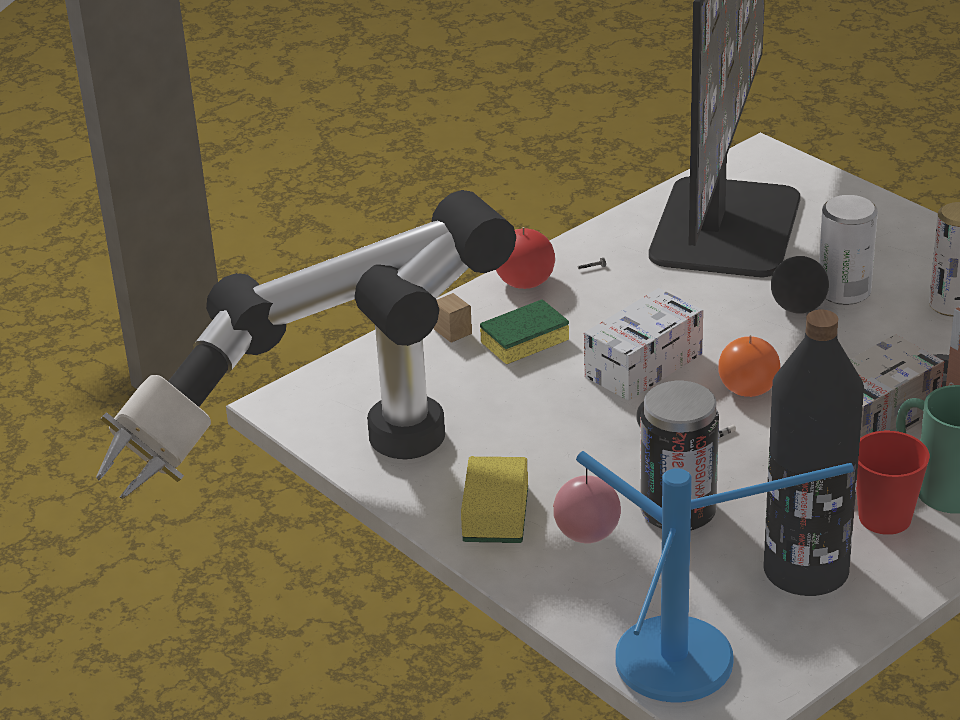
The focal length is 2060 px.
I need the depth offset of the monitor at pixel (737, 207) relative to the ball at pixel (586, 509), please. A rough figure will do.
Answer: By about 0.7 m.
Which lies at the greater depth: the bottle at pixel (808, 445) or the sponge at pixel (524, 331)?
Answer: Looks like the sponge.
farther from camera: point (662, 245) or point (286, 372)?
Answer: The more distant is point (286, 372).
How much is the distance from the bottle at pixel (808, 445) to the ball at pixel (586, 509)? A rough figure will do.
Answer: The distance is about 0.2 m.
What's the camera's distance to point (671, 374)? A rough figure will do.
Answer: That's 2.4 m.
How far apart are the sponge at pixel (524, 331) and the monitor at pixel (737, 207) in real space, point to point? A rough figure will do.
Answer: approx 0.4 m
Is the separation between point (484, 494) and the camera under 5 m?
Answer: yes
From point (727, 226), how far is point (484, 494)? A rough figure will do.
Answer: They're about 0.7 m apart.
